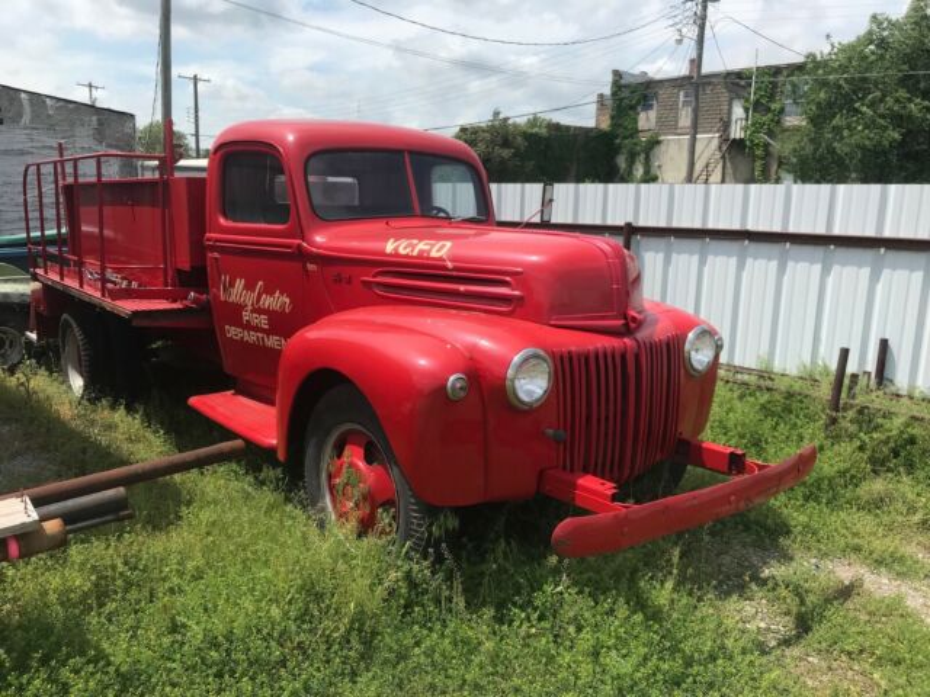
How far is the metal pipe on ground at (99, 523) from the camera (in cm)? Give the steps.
Opposite edges: (66, 530), (133, 513)
Actual span ≈ 24.4 cm
Span in the image = √((133 − 66)² + (530 − 513)²) = 69 px
Focal length ≈ 790 px
Distance from the camera = focal length × actual span ÷ span in the image = 790 × 24.4 ÷ 69 = 279.4 cm
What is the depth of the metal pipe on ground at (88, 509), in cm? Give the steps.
Opposite edges: (40, 522), (129, 501)
Actual span ≈ 32.1 cm
Span in the image = √((129 − 40)² + (522 − 501)²) = 91 px
Distance from the camera = focal length × actual span ÷ span in the image = 790 × 32.1 ÷ 91 = 278.7 cm
